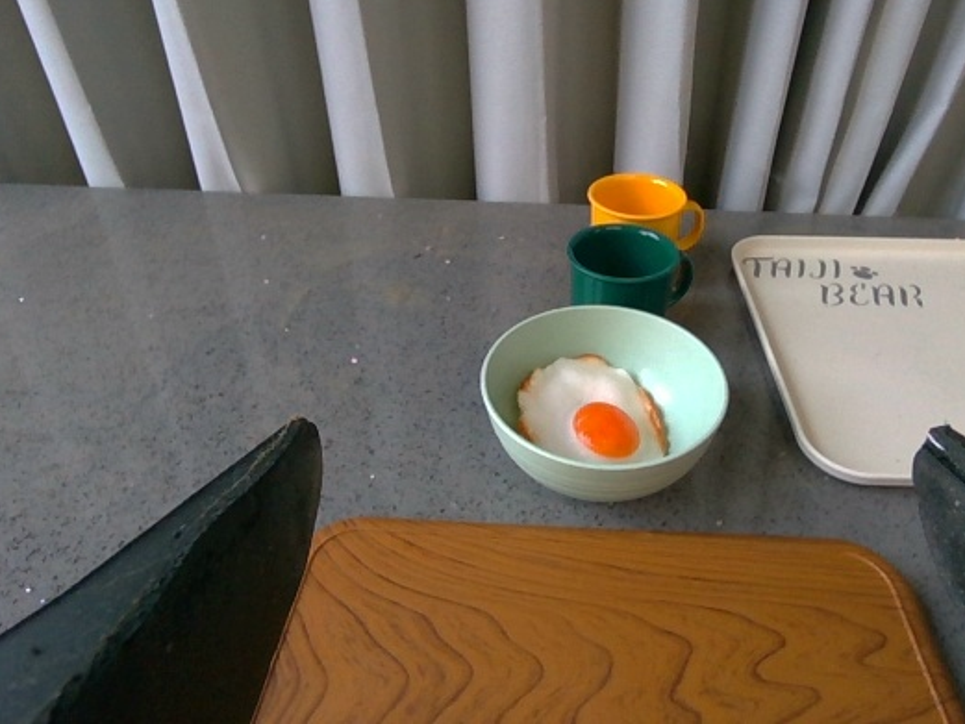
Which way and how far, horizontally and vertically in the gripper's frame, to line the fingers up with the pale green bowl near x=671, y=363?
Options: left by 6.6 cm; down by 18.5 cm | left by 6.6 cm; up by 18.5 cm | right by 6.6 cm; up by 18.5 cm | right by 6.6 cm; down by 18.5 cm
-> right by 6.6 cm; down by 18.5 cm
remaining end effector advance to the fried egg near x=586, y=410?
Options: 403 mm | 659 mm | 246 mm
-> 246 mm
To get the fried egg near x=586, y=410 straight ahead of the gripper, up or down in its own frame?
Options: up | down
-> down
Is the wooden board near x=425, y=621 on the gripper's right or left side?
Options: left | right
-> left
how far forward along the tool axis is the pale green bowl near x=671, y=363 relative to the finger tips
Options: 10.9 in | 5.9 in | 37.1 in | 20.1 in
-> 10.9 in
